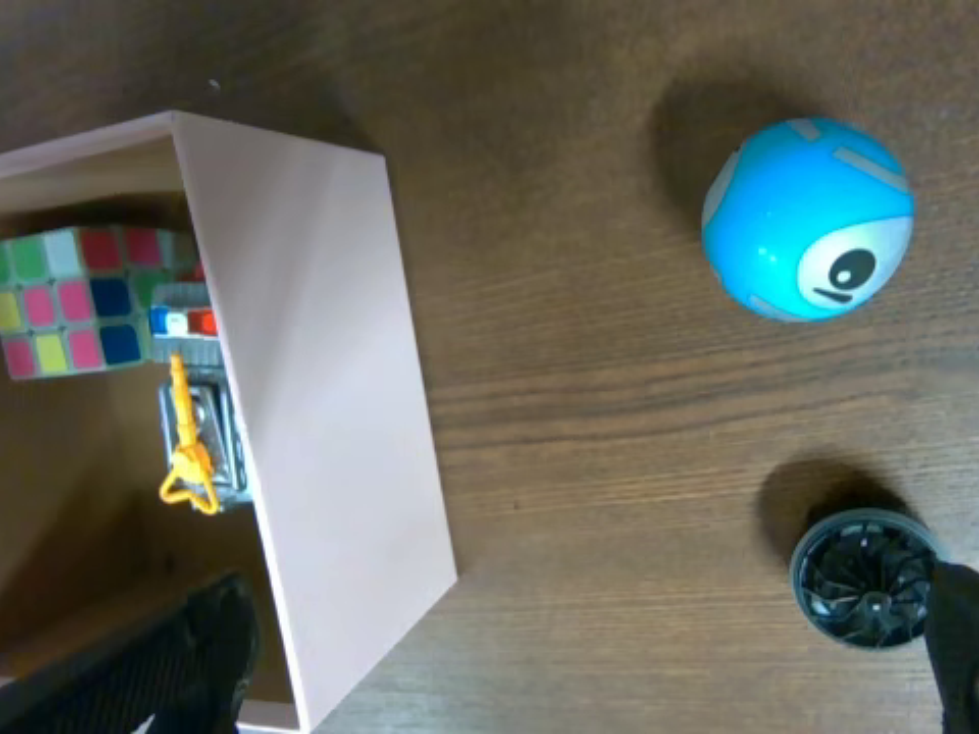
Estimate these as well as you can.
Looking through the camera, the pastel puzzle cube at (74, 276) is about two hundred fifty-four millimetres away.
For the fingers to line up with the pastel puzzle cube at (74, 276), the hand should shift one hundred ninety-four millimetres to the left.
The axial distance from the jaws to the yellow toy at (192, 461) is one hundred eighteen millimetres.
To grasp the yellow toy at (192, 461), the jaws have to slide left.
